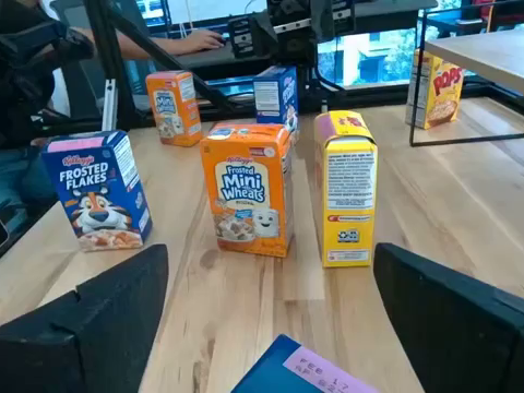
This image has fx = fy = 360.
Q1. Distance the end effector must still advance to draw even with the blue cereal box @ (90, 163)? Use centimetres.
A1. 23.3 centimetres

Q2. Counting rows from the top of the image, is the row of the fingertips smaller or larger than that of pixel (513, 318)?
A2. smaller

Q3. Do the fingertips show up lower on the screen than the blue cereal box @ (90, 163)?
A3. yes

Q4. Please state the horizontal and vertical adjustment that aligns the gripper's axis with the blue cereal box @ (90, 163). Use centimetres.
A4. left 15.7 centimetres, down 3.3 centimetres

